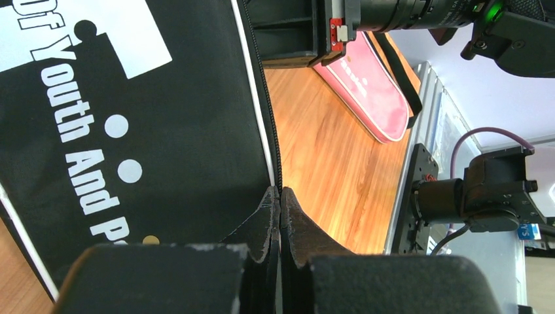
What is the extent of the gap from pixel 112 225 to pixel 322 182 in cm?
21.7

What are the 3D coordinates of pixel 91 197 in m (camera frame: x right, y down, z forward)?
(-0.098, 0.019, 0.143)

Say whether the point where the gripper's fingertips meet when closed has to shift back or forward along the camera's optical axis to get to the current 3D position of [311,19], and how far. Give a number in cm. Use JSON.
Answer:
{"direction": "forward", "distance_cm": 3.3}

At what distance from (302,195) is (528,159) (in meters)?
0.259

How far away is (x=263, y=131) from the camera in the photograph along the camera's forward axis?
0.151 m

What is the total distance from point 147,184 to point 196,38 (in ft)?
0.264

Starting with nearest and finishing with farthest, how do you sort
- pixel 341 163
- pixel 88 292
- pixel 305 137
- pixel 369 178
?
pixel 88 292, pixel 305 137, pixel 341 163, pixel 369 178

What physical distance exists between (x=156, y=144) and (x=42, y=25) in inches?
3.10

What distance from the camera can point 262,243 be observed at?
77 mm

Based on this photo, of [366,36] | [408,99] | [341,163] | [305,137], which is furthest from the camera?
[408,99]

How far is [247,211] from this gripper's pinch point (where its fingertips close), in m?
0.020

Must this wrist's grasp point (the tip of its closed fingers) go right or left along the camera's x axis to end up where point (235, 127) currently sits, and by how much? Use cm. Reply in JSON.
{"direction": "left", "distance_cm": 2.3}

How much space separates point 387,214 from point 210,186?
1.001 feet

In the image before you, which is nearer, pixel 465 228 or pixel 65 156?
pixel 65 156

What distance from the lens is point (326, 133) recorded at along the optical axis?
1.099 feet

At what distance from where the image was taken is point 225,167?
0.149 m

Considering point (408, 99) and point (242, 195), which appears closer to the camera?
point (242, 195)

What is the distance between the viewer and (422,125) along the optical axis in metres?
0.503

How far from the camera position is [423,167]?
1.489ft

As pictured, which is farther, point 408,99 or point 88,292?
point 408,99

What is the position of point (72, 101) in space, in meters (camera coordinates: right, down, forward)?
(-0.106, -0.030, 0.141)

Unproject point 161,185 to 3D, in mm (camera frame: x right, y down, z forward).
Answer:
(-63, 13, 147)

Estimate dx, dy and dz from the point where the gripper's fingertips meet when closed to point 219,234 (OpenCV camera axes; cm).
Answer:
(-3.3, 2.3, 0.3)

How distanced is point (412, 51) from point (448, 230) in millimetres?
355

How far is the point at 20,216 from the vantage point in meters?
0.140

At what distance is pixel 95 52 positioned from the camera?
141 mm

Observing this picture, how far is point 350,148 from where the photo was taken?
35.9 centimetres
